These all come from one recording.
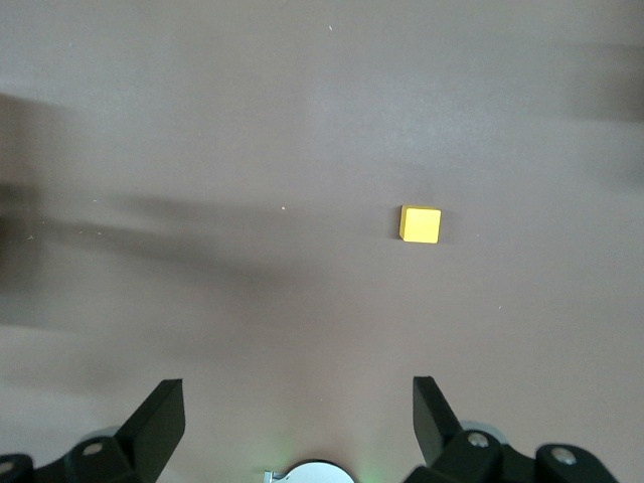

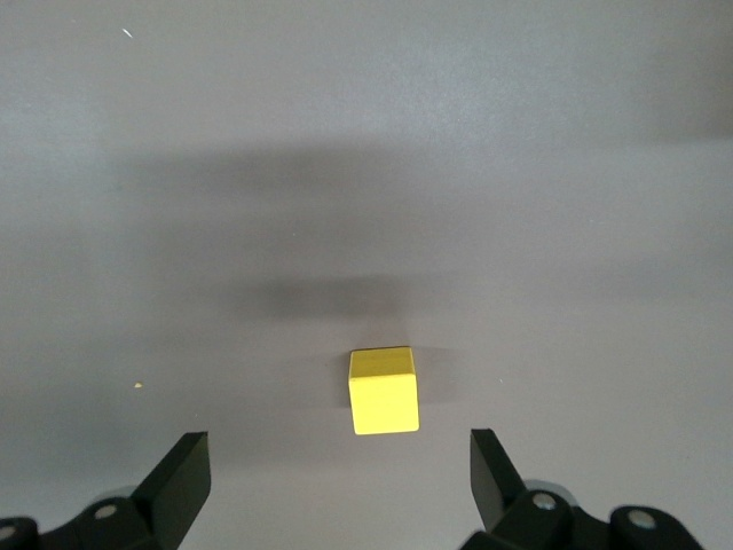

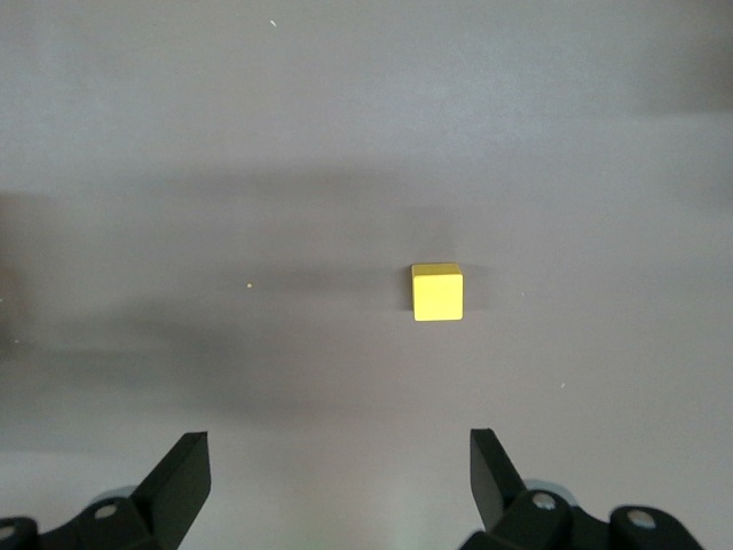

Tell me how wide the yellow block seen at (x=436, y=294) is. ~5.3 cm
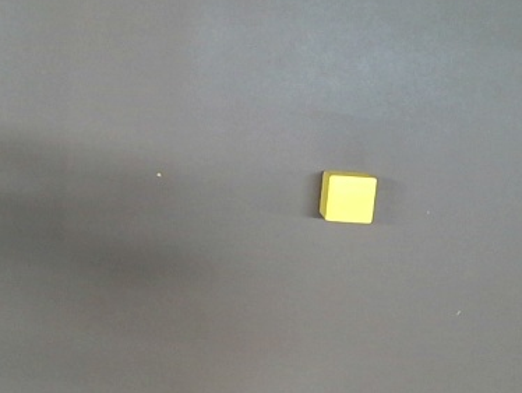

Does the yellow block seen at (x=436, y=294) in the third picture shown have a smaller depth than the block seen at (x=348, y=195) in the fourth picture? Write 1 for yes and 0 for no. 1
